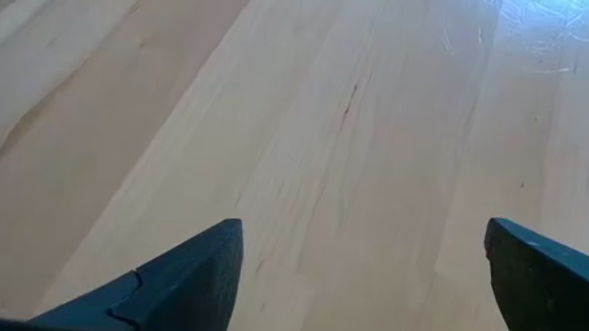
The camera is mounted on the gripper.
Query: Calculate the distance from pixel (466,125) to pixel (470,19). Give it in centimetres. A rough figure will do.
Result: Around 8 centimetres.
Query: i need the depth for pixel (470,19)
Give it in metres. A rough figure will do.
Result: 0.27 metres or so.
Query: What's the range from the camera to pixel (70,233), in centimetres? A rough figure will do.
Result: Around 17 centimetres.
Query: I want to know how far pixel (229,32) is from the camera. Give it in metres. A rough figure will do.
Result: The depth is 0.23 metres.
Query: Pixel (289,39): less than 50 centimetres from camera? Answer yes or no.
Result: yes
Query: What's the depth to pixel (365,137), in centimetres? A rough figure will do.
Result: Somewhere near 22 centimetres.
